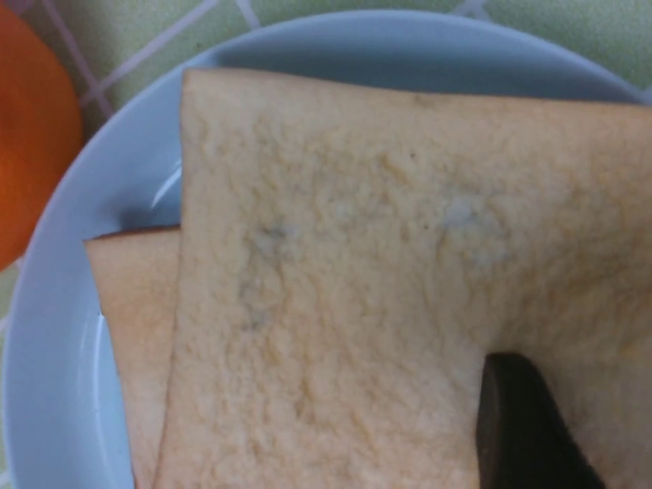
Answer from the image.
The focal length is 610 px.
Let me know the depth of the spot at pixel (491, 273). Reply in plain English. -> The spot at pixel (491, 273) sits 104 mm from the camera.
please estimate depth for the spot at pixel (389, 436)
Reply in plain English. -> Seen from the camera, the spot at pixel (389, 436) lies at a depth of 112 mm.
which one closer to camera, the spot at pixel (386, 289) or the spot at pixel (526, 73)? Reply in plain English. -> Weighing the spot at pixel (386, 289) against the spot at pixel (526, 73) for camera distance, the nearer is the spot at pixel (386, 289).
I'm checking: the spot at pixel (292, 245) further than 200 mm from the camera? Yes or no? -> No
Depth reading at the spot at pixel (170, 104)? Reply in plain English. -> The scene depth at the spot at pixel (170, 104) is 150 mm.
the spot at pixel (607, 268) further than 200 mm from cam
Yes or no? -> No
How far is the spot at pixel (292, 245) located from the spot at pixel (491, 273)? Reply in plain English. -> A straight line from the spot at pixel (292, 245) to the spot at pixel (491, 273) would be 38 mm long.
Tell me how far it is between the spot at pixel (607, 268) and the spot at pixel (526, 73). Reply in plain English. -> From the spot at pixel (607, 268) to the spot at pixel (526, 73) it is 52 mm.
